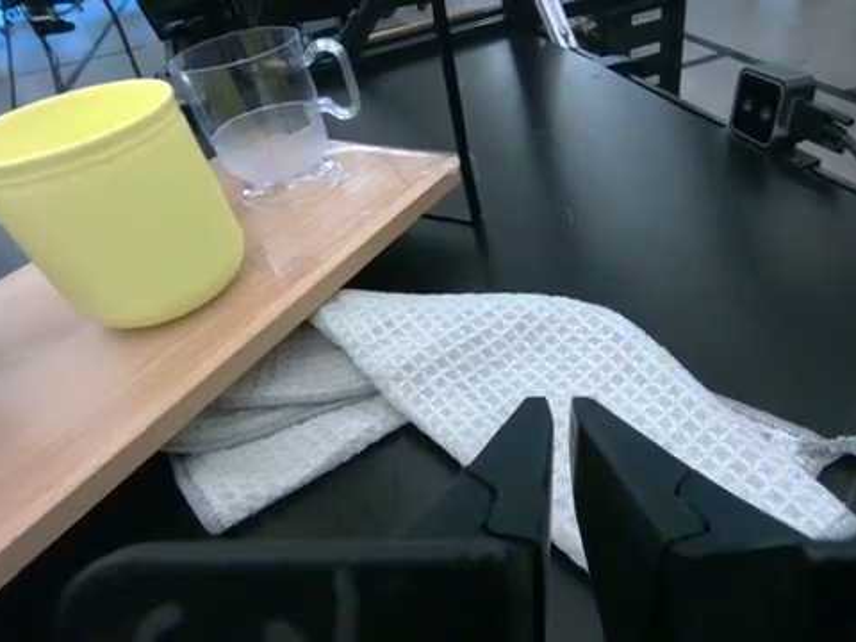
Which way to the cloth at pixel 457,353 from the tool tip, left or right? left
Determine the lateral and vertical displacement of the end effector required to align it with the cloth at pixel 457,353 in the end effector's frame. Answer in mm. 33 mm to the left; 46 mm down
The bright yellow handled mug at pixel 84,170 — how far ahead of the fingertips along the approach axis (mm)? 134 mm
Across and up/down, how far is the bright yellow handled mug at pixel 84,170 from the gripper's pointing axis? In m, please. 0.18 m to the left; 0.04 m up
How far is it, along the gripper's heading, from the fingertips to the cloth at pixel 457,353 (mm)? 147 mm
